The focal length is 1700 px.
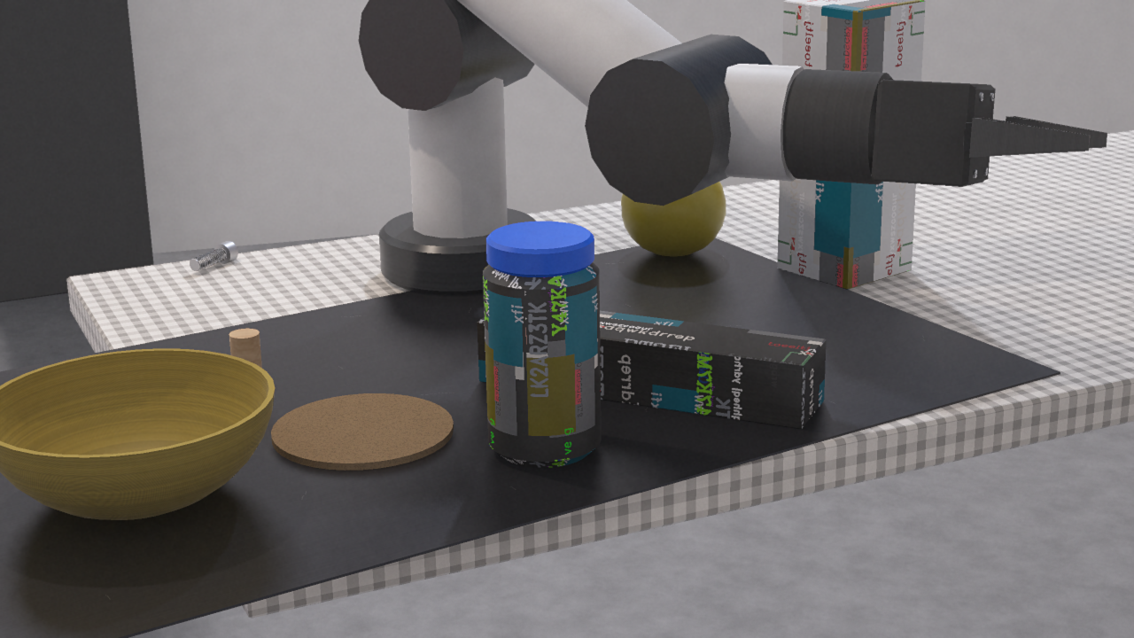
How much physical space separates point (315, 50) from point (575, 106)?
0.697m

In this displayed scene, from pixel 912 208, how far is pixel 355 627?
4.944ft

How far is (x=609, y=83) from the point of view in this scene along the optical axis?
1.019 metres

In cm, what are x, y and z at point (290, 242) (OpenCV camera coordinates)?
(-71.6, -19.8, 441.0)

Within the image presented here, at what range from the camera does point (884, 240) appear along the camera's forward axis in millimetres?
1193

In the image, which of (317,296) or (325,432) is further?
(317,296)

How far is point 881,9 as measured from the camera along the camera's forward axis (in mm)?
1131

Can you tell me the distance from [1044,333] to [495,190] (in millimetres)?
384

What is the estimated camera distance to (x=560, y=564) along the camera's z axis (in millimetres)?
2681

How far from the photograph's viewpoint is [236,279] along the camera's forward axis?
123.2cm

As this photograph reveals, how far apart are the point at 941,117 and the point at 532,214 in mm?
490

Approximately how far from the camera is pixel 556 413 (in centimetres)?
88.9

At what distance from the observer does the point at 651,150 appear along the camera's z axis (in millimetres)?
1016

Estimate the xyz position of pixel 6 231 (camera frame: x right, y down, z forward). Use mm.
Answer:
(-1293, -201, 3932)

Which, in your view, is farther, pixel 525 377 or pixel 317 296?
pixel 317 296

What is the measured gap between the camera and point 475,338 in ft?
3.609
